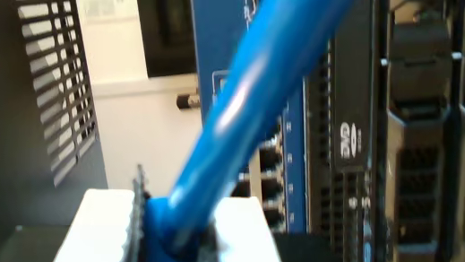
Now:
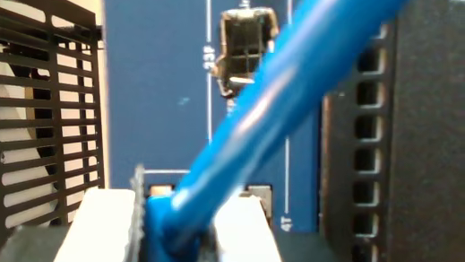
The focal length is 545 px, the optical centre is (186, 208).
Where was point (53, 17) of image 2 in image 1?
out of view
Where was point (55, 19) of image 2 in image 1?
out of view
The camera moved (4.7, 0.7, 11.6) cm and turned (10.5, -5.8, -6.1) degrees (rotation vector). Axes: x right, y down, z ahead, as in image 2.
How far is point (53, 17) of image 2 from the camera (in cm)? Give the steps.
In image 1: out of view, so can't triangulate
Depth by eye ≈ 42.9 cm
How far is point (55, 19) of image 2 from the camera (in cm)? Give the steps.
In image 1: out of view, so can't triangulate
Depth by eye ≈ 43.3 cm
